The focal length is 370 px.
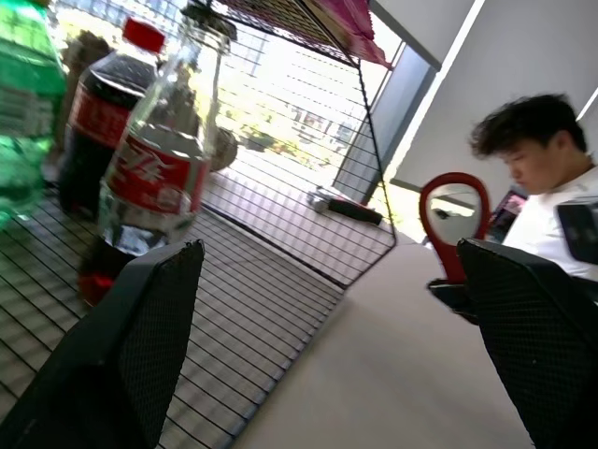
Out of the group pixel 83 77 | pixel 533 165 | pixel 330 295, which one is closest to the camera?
pixel 83 77

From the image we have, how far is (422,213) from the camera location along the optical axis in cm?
23.6

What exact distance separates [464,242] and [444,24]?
1.322 meters

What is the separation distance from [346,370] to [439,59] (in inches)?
48.89

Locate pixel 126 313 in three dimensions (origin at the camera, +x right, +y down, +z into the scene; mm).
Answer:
(-29, 15, 60)

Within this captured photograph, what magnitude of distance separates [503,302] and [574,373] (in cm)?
2.0

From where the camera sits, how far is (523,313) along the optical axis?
0.240 ft

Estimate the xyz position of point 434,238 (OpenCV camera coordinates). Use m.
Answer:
(0.086, 0.009, 0.237)

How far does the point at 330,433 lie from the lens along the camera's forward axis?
0.208 m

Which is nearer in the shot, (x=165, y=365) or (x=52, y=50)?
(x=165, y=365)

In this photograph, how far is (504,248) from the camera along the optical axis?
0.088 meters

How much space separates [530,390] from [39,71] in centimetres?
27.3

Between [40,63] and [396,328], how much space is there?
34.3 cm

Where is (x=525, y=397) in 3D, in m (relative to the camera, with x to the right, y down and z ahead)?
(0.045, 0.034, 0.073)

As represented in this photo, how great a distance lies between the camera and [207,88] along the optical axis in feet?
0.682

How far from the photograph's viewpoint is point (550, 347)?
6.6cm

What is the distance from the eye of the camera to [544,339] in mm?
67

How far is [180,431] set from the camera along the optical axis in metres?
0.169

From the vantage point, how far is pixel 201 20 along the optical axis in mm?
190

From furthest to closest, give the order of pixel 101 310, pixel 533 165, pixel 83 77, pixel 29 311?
pixel 533 165
pixel 83 77
pixel 29 311
pixel 101 310

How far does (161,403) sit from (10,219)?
0.255 meters

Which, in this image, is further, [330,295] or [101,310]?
[330,295]
